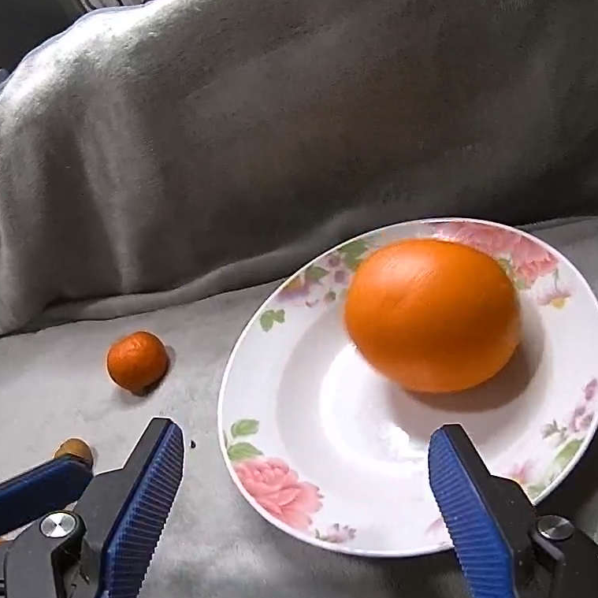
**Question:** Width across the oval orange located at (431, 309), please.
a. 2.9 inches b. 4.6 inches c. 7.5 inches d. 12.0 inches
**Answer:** a

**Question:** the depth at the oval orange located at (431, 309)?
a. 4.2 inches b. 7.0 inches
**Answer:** b

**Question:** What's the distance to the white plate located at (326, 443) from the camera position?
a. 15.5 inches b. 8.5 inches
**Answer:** b

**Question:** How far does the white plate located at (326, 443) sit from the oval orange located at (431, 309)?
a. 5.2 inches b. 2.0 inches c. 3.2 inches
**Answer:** c

